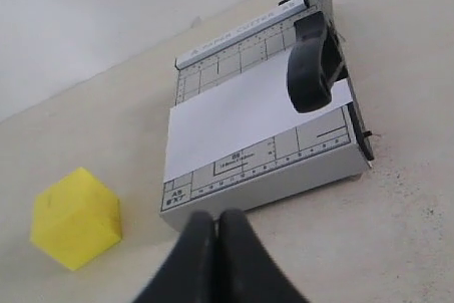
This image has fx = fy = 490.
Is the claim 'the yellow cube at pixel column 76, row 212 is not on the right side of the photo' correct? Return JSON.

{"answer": "yes"}

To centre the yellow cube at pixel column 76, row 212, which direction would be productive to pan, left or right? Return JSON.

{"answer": "left"}

